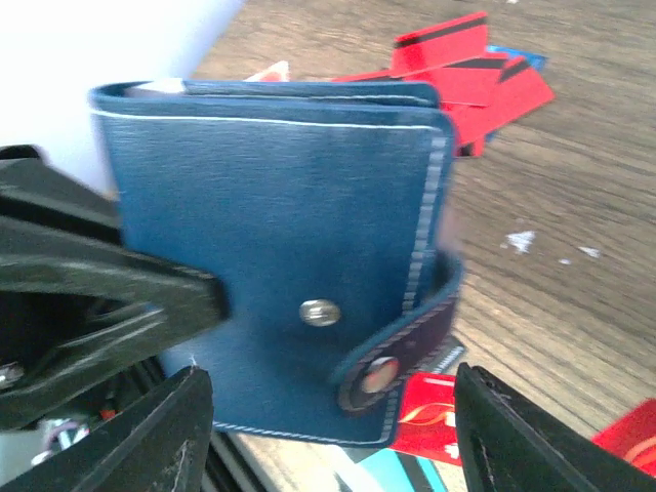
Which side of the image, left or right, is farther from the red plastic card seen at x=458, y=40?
left
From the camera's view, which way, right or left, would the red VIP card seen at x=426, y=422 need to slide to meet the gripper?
left
